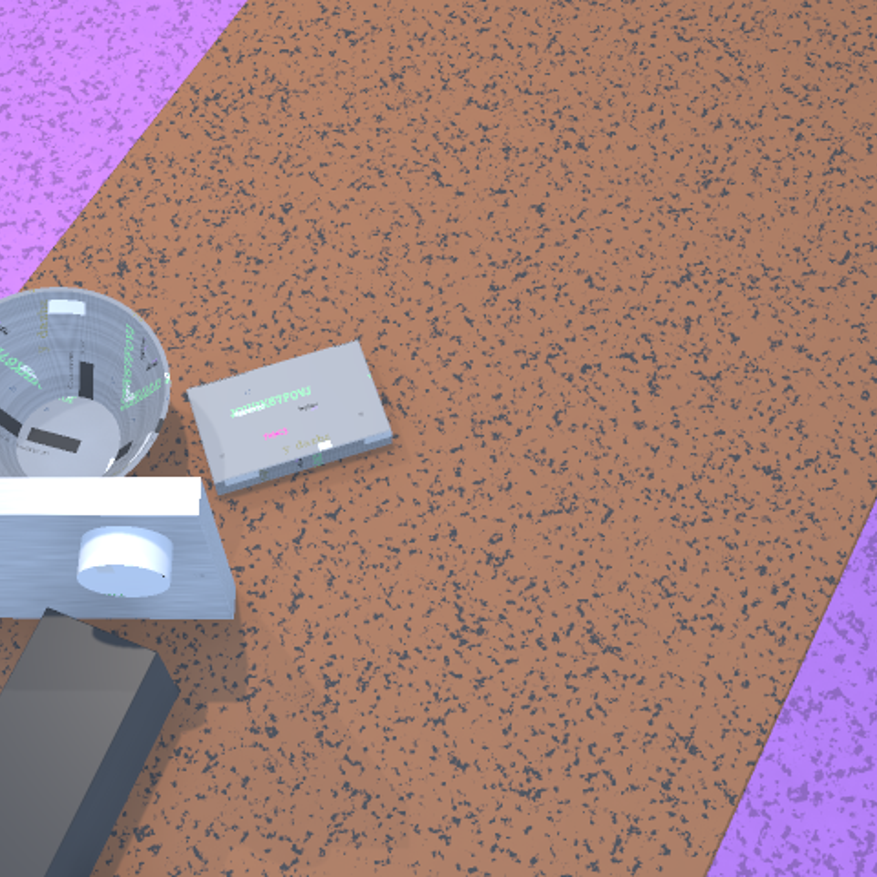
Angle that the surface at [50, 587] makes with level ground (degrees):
90
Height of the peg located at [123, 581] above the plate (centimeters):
2.2
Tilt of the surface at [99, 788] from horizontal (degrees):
89
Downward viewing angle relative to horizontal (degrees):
64
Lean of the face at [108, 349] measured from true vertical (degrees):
31
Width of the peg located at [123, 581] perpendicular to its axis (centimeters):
5.0
